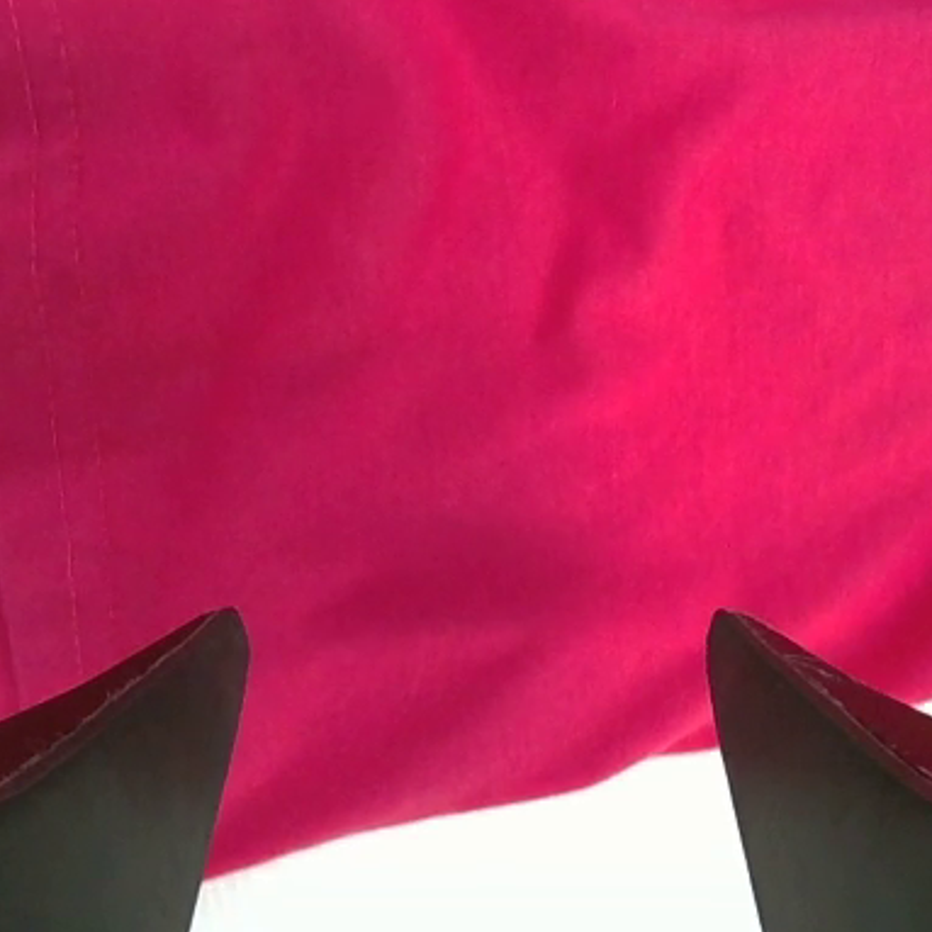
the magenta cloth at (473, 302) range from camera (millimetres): 178
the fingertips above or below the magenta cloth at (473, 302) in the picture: below
